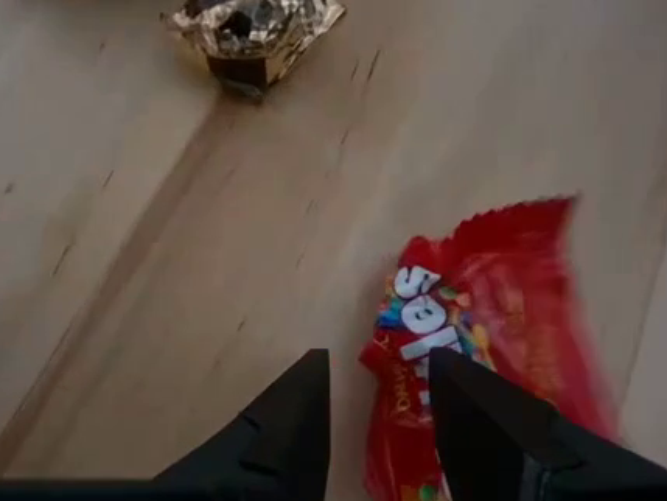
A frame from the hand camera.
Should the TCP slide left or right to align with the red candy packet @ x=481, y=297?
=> right
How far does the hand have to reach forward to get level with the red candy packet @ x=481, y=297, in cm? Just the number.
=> 1.2
